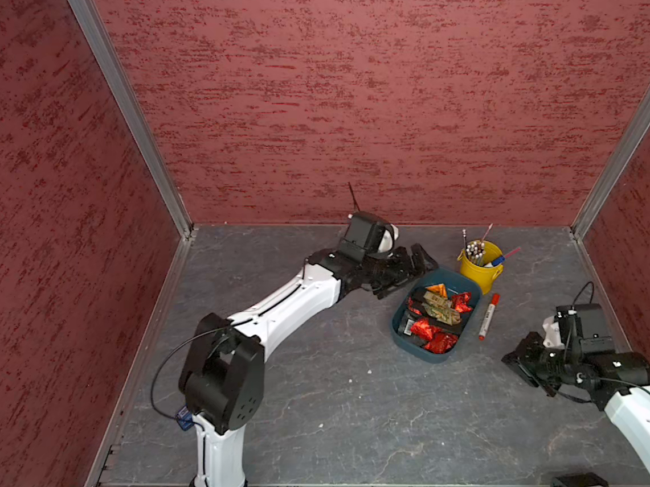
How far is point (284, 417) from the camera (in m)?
0.878
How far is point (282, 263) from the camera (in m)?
1.153
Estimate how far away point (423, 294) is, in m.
1.012
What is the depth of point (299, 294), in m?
0.589
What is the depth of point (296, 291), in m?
0.588
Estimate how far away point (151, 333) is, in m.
1.062
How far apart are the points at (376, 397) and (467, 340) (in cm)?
26.2
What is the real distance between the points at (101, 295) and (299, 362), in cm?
44.8
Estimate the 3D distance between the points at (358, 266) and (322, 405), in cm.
38.4
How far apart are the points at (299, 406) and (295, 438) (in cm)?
7.1
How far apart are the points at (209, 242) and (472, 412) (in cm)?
84.3
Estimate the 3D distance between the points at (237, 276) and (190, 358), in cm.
61.8
